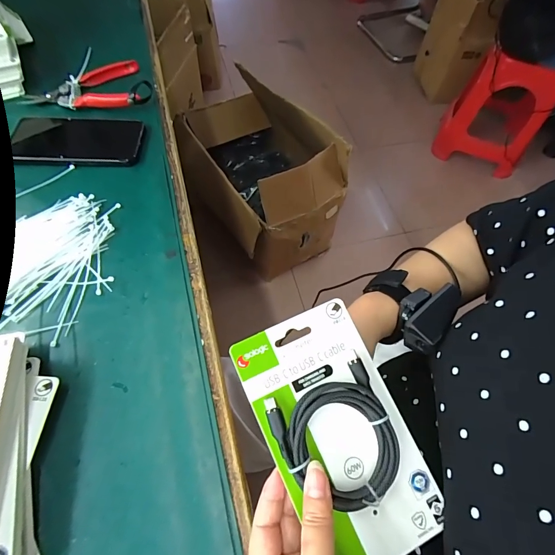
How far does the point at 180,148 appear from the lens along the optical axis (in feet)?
3.707

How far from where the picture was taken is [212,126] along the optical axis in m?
1.222

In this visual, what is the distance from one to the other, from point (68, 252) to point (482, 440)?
392mm

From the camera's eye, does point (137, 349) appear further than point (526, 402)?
Yes

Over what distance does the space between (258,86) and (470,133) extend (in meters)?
0.979

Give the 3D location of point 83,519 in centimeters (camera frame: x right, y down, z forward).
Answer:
(-14.2, 17.7, 24.5)

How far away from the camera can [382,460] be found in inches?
9.25

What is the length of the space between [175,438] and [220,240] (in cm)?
100.3

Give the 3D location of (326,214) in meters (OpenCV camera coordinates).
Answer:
(0.151, -0.195, 1.032)

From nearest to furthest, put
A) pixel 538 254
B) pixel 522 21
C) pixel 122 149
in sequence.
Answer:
1. pixel 538 254
2. pixel 122 149
3. pixel 522 21

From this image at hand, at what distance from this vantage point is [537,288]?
23.2 centimetres

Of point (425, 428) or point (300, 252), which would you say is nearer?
point (425, 428)

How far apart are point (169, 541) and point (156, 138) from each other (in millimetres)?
426

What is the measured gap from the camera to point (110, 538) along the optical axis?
238 millimetres

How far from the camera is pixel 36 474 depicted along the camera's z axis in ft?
0.840

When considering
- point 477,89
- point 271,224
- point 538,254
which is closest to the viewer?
point 538,254

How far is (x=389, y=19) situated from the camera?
212.1 centimetres

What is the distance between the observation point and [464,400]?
23.8cm

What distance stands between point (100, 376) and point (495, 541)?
12.02 inches

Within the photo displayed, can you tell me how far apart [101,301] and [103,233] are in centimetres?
7.9

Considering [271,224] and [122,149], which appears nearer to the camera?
[122,149]

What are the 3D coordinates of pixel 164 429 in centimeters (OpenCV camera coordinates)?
(-9.3, 12.4, 27.3)

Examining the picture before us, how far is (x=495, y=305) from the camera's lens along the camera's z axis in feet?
0.821
